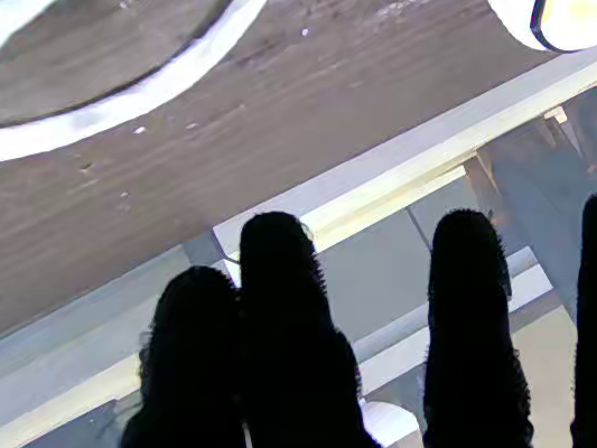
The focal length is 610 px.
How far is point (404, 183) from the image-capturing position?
52.2 cm

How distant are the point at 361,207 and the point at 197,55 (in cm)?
34.0

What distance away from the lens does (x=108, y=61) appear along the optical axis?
7.13 inches

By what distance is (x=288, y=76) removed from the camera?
0.844 feet

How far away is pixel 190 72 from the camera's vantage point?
0.692 feet

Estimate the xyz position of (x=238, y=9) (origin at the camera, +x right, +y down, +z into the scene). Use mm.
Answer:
(-17, -62, 182)

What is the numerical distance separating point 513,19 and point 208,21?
0.299 feet

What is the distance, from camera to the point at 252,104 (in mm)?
273

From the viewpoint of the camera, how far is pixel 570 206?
0.524 meters

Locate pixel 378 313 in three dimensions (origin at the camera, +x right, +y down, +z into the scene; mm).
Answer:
(73, 79, 547)

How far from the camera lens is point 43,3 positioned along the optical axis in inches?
5.64

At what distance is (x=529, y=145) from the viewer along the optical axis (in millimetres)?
531

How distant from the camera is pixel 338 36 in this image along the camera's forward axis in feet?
0.773

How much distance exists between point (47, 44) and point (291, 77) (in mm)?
115

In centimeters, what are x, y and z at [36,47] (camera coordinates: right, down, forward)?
(-6.1, -4.2, 15.9)
